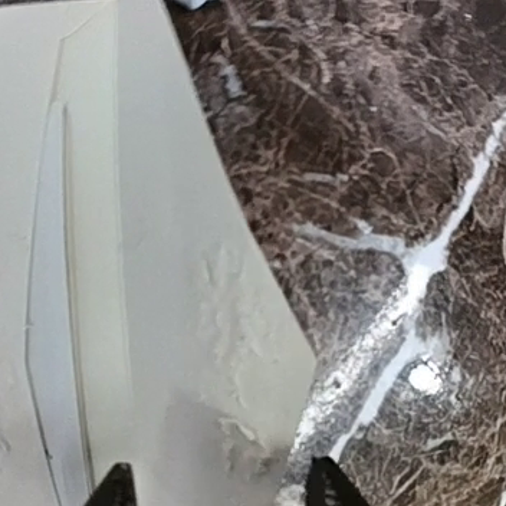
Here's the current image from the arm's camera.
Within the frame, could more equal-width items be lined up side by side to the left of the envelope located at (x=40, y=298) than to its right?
no
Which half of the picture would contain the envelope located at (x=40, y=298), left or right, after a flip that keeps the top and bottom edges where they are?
right
